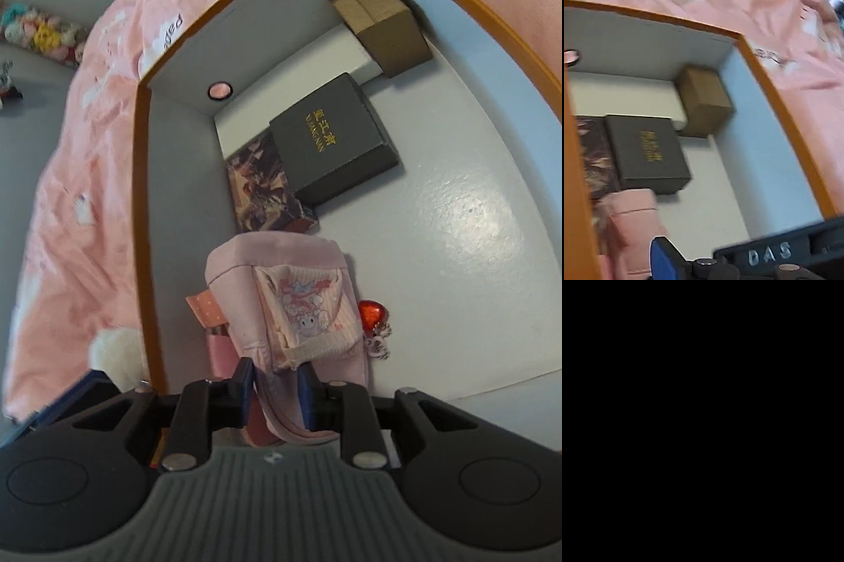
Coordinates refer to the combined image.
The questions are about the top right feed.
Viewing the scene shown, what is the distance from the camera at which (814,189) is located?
1.088ft

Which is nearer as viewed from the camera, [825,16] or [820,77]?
[820,77]

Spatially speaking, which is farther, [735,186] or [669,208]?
[735,186]

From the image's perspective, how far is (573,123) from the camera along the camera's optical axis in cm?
22.2

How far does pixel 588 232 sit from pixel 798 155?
0.735 ft

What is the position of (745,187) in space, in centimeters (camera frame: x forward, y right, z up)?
(41.0, 4.6, -5.1)

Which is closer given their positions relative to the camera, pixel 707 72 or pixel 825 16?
pixel 707 72

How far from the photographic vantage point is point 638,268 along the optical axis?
225mm

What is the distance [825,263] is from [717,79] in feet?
1.05

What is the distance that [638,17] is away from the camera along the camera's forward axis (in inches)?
13.82

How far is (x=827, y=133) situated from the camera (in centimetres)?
42.8

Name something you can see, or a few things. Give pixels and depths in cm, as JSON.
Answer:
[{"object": "pink bag", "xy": [636, 223], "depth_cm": 23.7}]

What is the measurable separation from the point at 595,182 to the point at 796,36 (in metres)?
0.70

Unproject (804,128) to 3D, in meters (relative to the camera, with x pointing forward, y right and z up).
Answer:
(0.435, 0.119, 0.014)

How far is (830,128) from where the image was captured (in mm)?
435

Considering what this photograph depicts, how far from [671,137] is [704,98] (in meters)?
0.06

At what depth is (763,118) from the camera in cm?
38.9

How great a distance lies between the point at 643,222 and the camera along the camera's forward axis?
24.0cm
